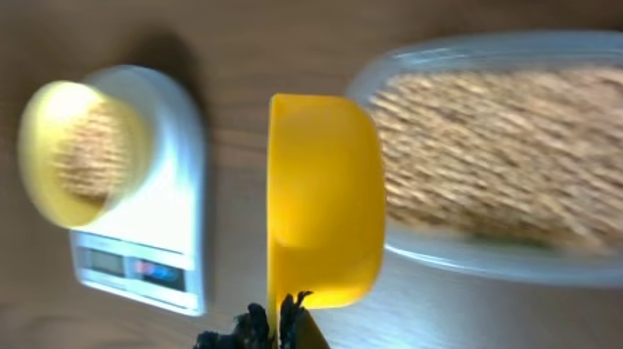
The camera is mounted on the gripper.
### 4 cm wide hole, the bright yellow plastic scoop located at [325, 153] pass or not
Yes

### If you measured the bright yellow plastic scoop located at [325, 153] with a tape, what would you get along its longest side?
Approx. 5.5 cm

### distance the bright yellow plastic scoop located at [325, 153] and the scale located at [137, 248]
Approx. 34.1 cm

### What's the depth of the scale located at [137, 248] in this frame?
Approx. 42.0 cm

### what depth is the bright yellow plastic scoop located at [325, 153] at
Approx. 11.4 cm

